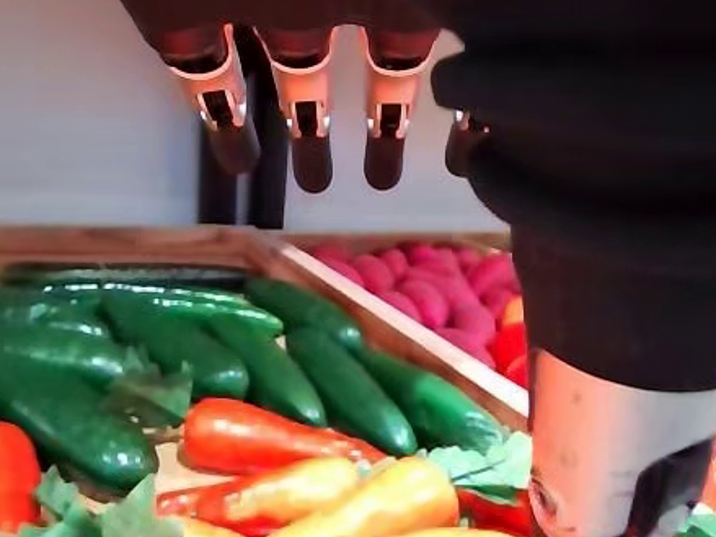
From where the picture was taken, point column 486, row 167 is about 0.071 meters away.
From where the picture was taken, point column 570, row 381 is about 0.081 meters away.
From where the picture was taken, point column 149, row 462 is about 0.267 meters away.
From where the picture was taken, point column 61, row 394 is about 0.291 meters away.
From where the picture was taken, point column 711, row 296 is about 0.064 meters away.
